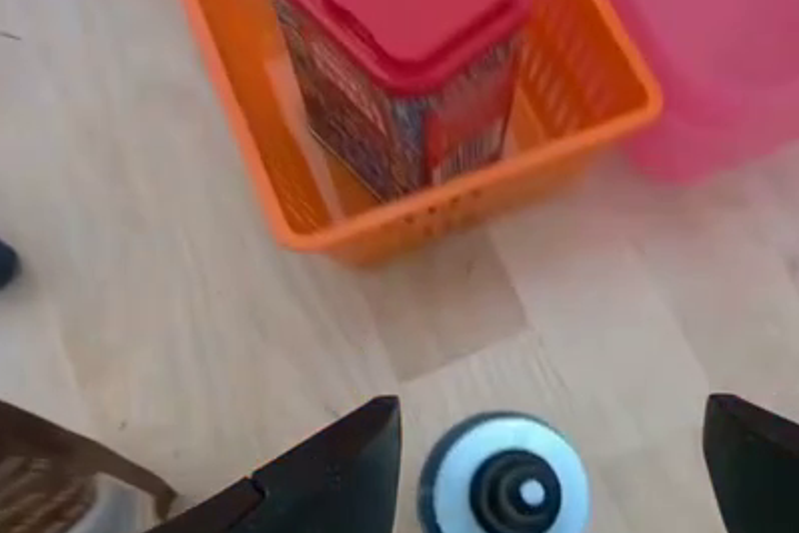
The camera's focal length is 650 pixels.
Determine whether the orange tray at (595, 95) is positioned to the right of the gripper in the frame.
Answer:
yep
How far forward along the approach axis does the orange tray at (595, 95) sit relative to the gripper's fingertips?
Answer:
About 4.6 inches.
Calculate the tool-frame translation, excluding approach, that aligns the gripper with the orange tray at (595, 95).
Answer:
Right by 0.9 inches and up by 1.9 inches.
